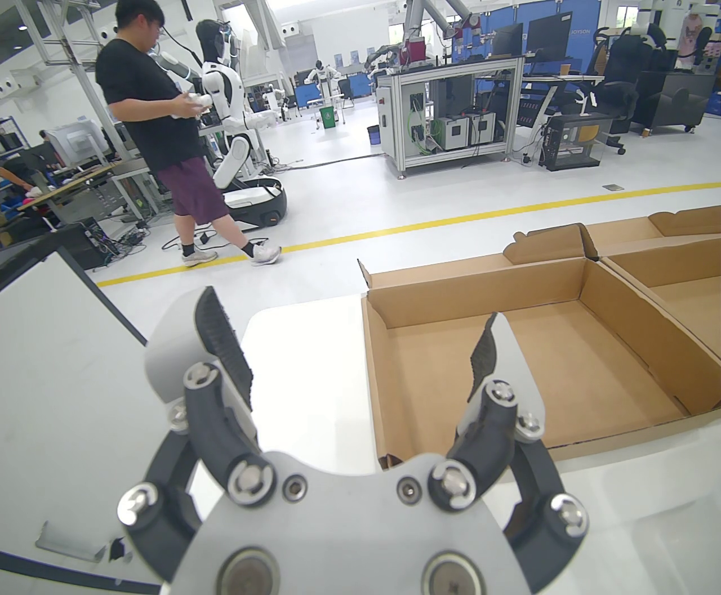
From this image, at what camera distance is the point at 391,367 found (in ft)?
1.079

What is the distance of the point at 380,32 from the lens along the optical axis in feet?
14.844

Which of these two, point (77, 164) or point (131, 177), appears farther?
point (131, 177)

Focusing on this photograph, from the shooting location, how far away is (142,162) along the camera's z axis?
2.840 m

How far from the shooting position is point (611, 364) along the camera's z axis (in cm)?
29.7

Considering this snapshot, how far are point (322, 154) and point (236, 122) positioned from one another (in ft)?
7.737

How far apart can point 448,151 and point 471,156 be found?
415mm

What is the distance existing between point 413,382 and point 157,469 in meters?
0.297

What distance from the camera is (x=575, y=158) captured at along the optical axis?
237.8cm

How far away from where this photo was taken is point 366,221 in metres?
2.238

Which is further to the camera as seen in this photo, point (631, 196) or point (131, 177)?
point (131, 177)

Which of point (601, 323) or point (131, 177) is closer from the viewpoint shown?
point (601, 323)

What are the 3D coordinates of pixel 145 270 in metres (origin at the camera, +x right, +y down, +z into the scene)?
(-1.832, -0.271, 2.327)

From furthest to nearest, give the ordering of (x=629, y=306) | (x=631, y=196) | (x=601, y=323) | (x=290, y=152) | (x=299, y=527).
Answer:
1. (x=290, y=152)
2. (x=631, y=196)
3. (x=601, y=323)
4. (x=629, y=306)
5. (x=299, y=527)

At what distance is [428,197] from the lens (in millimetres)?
2372

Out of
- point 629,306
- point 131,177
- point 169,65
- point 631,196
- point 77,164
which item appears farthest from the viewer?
point 131,177

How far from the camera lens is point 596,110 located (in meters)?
2.408

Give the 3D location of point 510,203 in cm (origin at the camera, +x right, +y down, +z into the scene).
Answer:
(124.0, -76.1, 206.2)

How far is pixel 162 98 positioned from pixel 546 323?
1.761 metres

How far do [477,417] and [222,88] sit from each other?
8.467 ft

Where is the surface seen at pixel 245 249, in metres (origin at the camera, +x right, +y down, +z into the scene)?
(-0.758, -0.366, 1.909)

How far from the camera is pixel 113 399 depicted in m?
0.424

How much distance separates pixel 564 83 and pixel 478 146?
0.857 m
